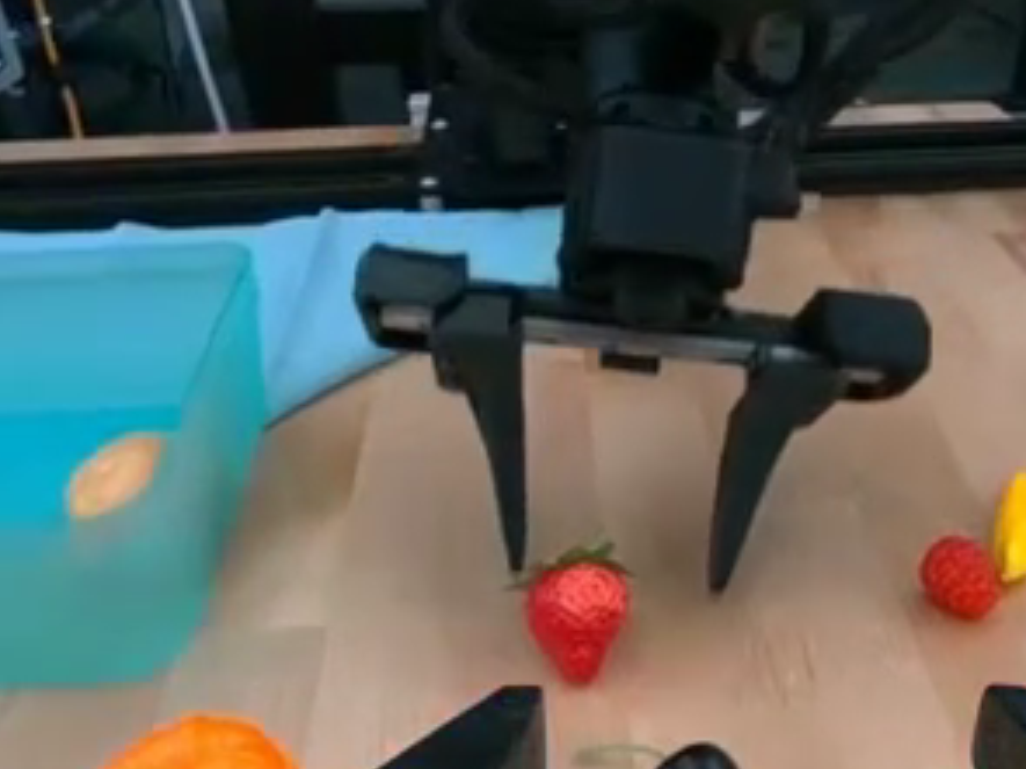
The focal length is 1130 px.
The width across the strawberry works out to 30 millimetres.
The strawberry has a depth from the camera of 332 millimetres.
